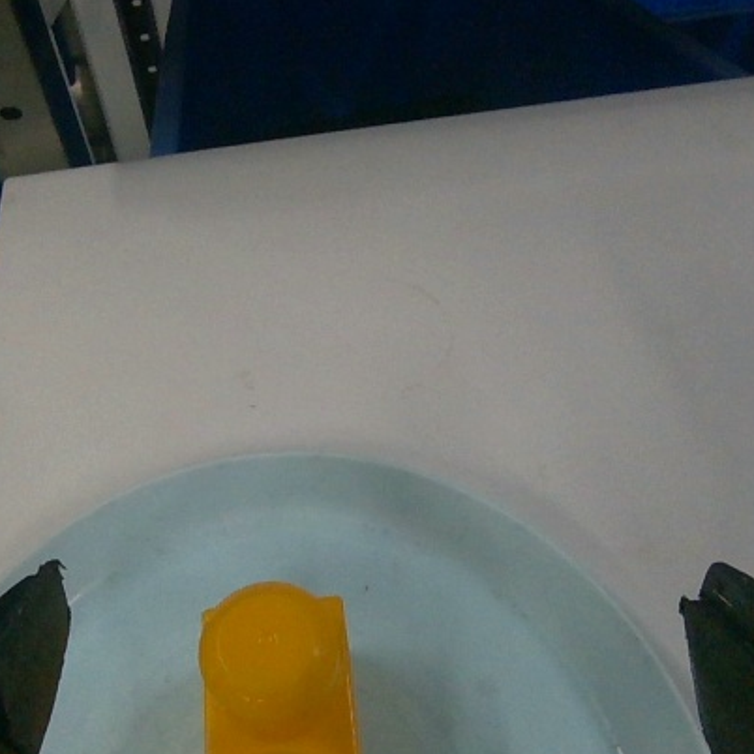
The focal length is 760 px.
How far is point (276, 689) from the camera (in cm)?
13.3
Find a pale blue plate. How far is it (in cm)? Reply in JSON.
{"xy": [481, 604], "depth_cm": 19.9}
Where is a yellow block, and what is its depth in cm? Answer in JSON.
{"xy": [276, 728], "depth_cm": 13.5}
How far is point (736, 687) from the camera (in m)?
0.09
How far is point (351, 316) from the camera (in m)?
0.27
